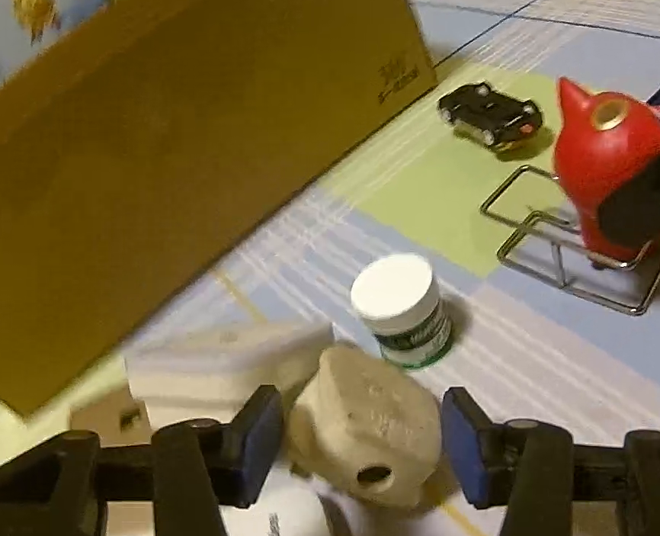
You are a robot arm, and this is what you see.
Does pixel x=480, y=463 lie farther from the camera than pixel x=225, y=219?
no

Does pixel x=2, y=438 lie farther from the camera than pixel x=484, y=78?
no

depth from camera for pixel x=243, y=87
28.2 centimetres

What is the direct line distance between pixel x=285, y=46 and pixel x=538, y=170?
14.6 centimetres

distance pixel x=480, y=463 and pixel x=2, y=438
29.0 centimetres

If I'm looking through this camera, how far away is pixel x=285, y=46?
28.6 centimetres

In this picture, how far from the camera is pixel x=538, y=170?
25.7 centimetres

